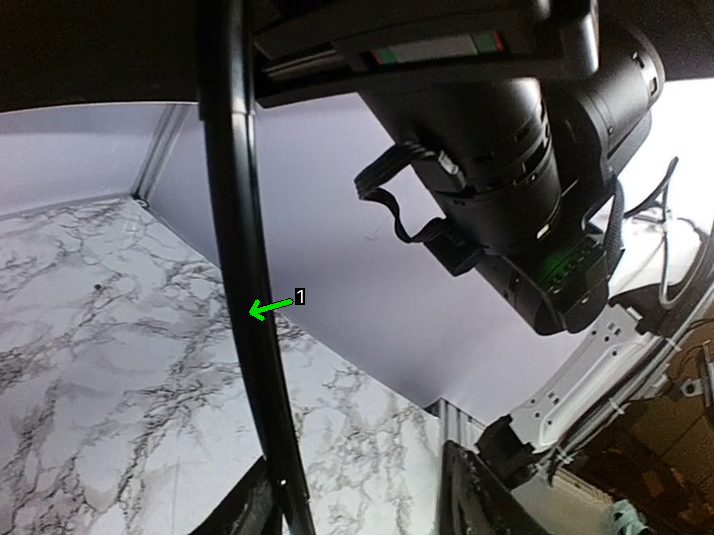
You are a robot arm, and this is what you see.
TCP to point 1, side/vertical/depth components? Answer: Left: 0.020 m, then up: 0.055 m, then back: 0.008 m
